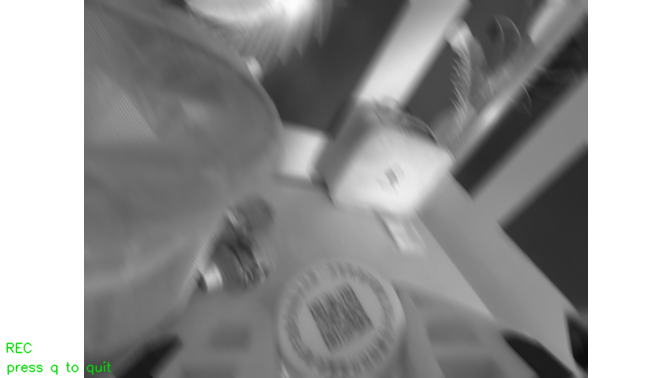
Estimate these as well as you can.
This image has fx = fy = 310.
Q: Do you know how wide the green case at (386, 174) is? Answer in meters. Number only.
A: 0.274
